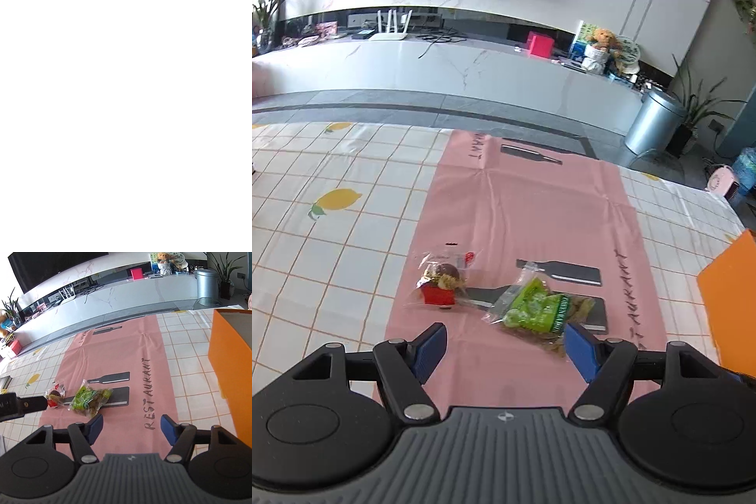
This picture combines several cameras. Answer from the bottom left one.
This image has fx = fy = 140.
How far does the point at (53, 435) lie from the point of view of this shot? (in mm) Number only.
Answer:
78
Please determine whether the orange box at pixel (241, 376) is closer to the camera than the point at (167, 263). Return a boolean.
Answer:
True
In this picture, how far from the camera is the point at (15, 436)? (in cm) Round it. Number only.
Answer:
27
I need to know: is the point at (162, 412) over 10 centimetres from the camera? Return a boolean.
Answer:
True
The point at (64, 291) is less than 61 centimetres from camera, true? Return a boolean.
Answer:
False
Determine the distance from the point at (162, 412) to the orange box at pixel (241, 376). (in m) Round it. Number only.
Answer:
0.14
